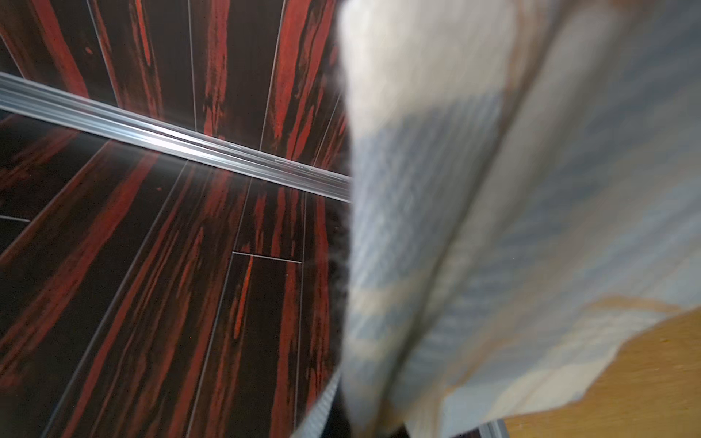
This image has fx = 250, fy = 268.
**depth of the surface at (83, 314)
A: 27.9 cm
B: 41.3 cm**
A

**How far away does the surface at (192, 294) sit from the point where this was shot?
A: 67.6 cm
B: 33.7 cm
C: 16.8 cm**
B

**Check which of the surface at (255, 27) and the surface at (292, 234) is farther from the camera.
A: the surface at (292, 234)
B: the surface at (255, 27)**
A

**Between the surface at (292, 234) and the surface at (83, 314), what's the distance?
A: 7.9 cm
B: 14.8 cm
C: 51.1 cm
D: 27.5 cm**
D

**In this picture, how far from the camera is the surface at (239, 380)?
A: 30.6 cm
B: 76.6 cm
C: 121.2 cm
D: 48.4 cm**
A

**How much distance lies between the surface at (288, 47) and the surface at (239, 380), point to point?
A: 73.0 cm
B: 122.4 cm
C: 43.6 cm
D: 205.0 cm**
C

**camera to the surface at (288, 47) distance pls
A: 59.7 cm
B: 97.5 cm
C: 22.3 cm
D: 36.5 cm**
D

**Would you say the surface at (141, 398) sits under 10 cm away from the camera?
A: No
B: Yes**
A

